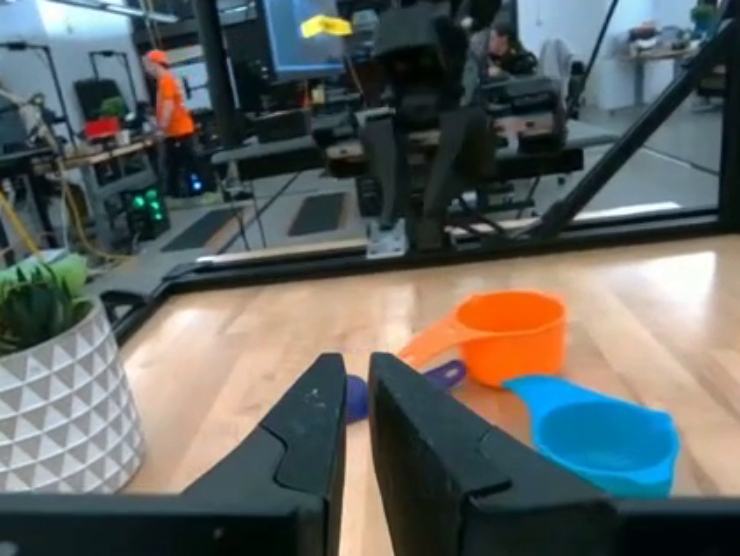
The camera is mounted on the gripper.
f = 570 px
Compute the lateral displacement of the orange plastic measuring cup located at x=529, y=336 from the center of the fingertips. I need it in cm. Round it. Answer: Approximately 15 cm right.
70 cm forward along the gripper axis — would that still leave it short of the orange plastic measuring cup located at x=529, y=336? Answer: Nope
